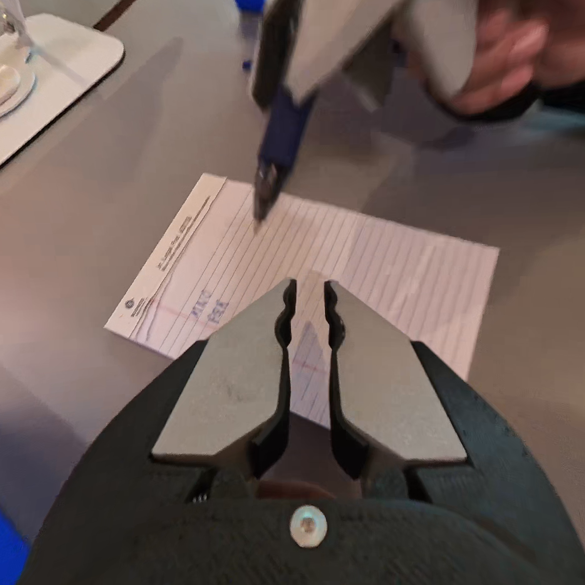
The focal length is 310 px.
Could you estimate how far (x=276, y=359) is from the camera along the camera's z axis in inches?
3.48

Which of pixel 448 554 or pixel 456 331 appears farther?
pixel 456 331

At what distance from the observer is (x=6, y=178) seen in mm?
282

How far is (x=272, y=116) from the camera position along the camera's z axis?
0.289 feet

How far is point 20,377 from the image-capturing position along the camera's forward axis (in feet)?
0.66

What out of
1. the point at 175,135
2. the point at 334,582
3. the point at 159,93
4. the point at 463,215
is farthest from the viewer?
the point at 159,93

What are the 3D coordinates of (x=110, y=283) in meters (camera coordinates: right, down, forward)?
(-0.120, -0.004, 0.217)

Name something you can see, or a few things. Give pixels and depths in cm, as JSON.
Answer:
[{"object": "pen", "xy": [282, 133], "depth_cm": 8.8}, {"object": "white lined notepad", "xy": [382, 269], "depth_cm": 18.3}]

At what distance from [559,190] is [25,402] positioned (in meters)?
0.35

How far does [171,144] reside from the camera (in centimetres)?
26.3

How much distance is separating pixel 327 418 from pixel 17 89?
0.41m

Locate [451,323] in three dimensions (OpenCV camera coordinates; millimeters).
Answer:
(88, 18, 162)

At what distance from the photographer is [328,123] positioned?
24.2 cm

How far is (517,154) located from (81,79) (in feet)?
1.24

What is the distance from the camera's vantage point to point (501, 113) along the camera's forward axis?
0.16 metres

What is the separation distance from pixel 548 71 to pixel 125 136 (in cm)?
29.4

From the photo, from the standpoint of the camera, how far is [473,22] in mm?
104

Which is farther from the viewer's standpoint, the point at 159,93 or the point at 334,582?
the point at 159,93
